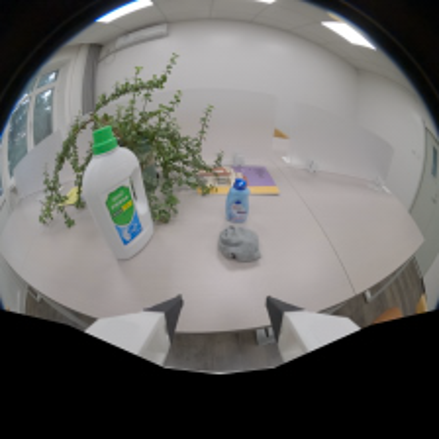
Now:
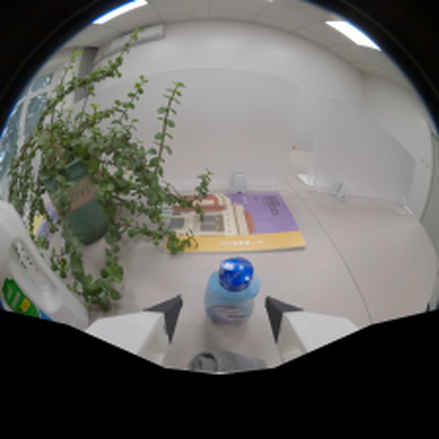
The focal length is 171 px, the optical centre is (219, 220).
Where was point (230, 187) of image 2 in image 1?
[233, 163]
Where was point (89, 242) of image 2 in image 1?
hidden
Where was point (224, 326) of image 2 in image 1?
[234, 224]
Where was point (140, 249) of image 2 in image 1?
[182, 195]
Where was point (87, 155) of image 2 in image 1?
[152, 138]
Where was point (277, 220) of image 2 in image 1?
[262, 180]
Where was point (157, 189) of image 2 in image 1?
[198, 158]
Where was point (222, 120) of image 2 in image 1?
[228, 121]
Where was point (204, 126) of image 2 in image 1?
[217, 124]
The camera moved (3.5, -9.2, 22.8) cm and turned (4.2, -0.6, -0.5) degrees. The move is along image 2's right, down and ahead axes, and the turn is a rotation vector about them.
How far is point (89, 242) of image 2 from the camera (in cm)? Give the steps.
Match in image 1: hidden, so can't triangulate
Estimated depth ≈ 27.1 cm
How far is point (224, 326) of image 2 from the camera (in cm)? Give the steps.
Match in image 1: (234, 224)
Lens distortion: too large to triangulate
Estimated depth ≈ 18.4 cm
